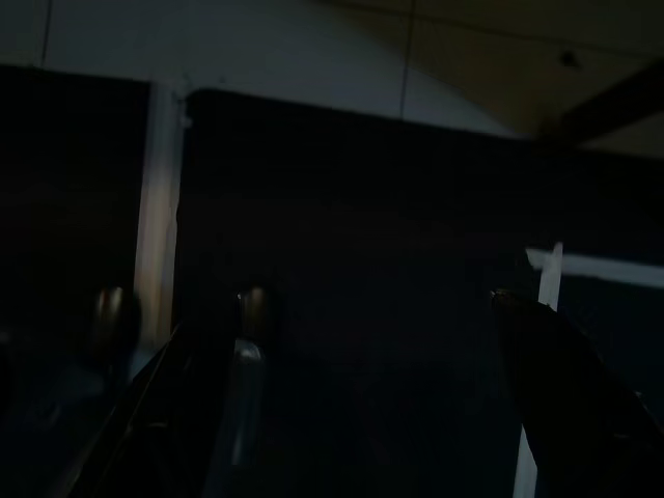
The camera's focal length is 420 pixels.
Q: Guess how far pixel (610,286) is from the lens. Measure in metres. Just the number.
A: 0.696
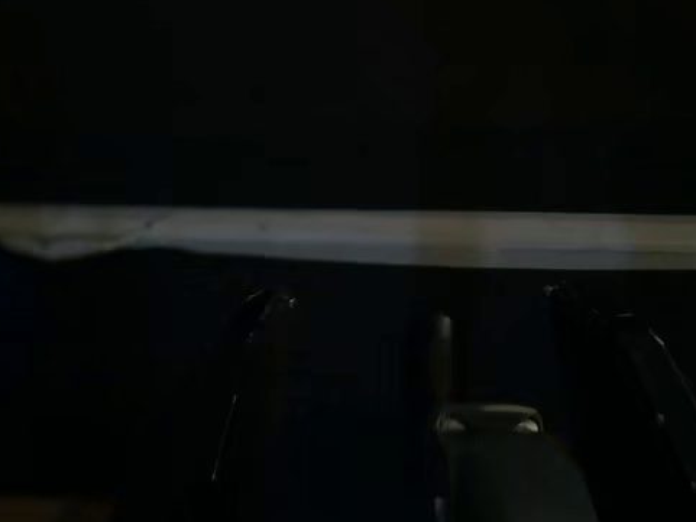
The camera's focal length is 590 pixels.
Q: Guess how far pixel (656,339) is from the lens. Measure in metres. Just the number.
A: 0.082
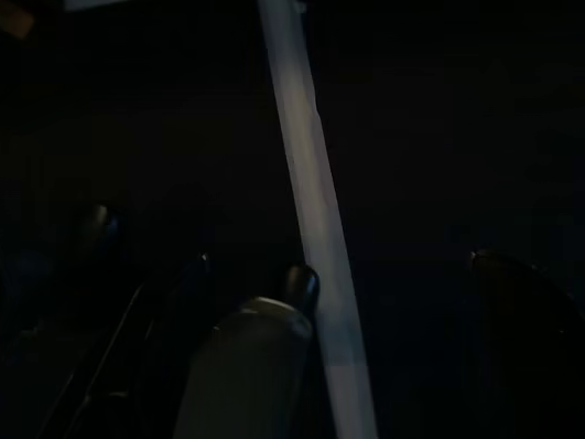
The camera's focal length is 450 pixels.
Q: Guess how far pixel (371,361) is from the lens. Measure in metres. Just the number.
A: 0.678
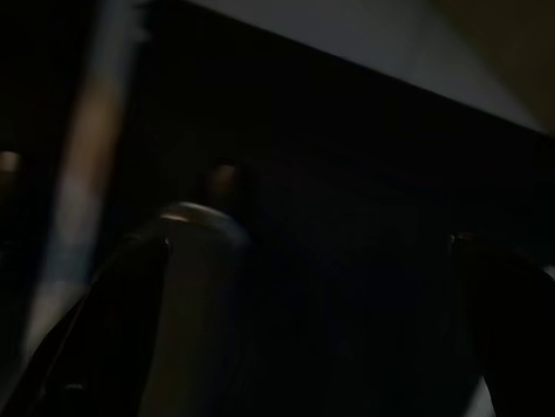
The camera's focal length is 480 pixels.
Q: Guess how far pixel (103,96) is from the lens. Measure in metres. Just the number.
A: 0.595
